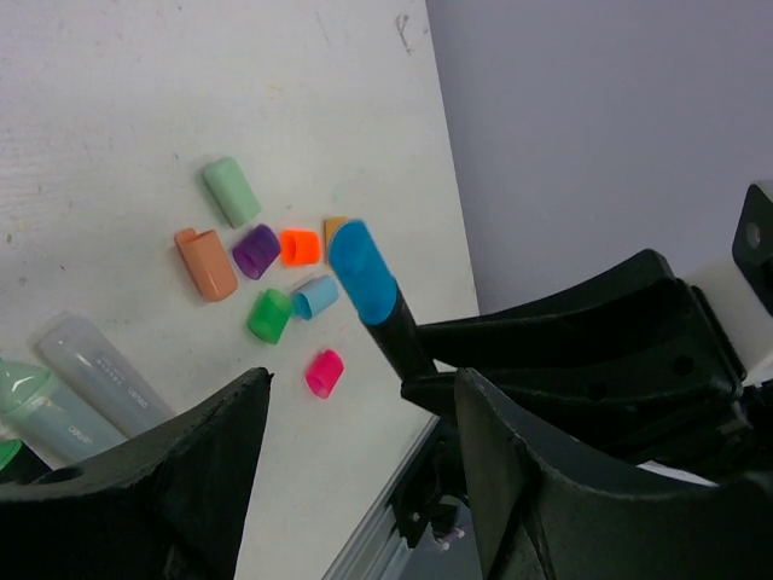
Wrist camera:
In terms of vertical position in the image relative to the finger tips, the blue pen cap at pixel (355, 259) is further up.
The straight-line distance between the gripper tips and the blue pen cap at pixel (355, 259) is 0.041 metres.
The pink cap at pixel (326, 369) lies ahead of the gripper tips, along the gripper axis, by 0.127 metres.
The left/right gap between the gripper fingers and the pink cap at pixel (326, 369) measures 0.045 metres to the left.
